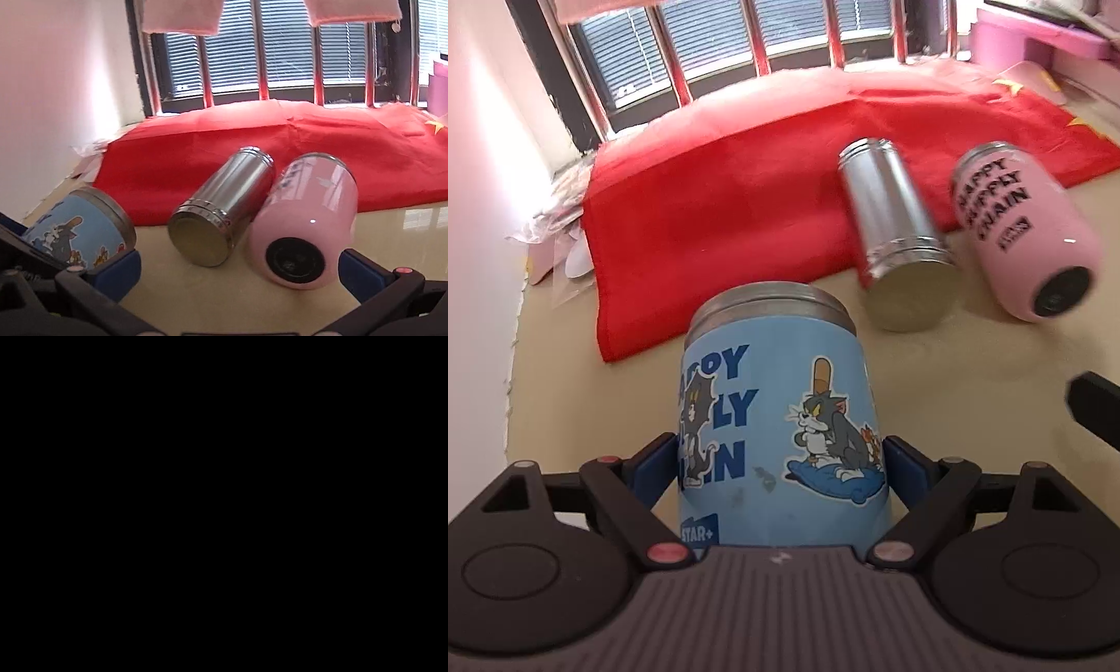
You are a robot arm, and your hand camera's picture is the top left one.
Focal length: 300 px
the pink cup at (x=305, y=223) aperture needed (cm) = 7
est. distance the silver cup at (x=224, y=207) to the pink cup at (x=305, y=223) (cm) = 9
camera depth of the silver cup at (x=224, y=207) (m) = 0.26
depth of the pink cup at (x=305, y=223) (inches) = 8
